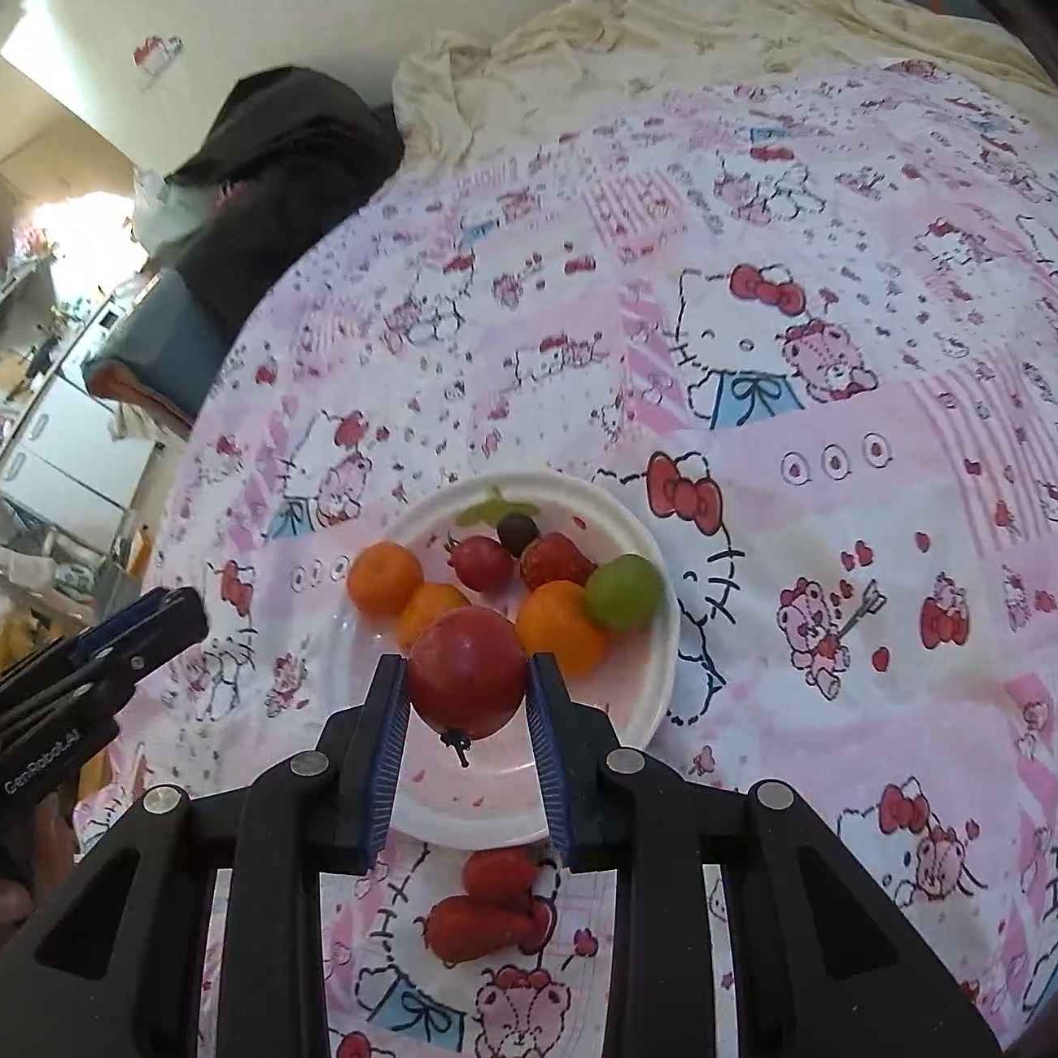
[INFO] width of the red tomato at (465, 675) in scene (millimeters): 28
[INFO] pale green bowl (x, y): no pale green bowl in this image
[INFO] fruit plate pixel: (655, 691)
